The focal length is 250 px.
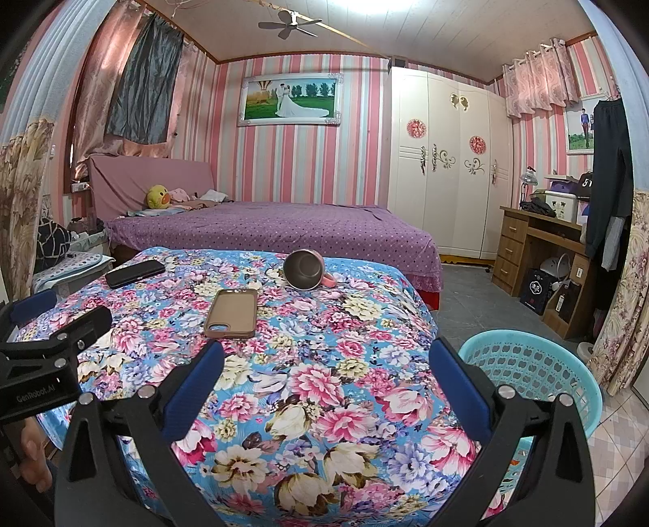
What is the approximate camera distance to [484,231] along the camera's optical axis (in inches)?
95.48

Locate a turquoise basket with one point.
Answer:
[540, 365]

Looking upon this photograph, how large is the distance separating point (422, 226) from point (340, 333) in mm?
2410

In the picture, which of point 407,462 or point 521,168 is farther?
point 521,168

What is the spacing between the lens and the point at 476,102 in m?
2.01

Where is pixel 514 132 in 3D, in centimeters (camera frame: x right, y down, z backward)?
(230.1, -162.9, -204.8)

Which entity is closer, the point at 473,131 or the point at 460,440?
the point at 460,440

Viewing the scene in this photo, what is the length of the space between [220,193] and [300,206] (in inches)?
50.12

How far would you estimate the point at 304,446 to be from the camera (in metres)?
0.17

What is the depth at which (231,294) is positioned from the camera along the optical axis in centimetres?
43.5

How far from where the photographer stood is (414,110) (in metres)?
2.12

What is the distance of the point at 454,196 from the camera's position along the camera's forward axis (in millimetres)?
2359

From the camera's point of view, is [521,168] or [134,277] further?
[521,168]

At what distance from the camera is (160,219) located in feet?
4.39

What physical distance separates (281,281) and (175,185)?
239.6 centimetres

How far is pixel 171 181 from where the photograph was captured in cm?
210.6

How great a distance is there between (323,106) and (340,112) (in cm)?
23.2

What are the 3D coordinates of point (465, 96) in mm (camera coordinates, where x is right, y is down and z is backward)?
(1586, -1923, -2003)
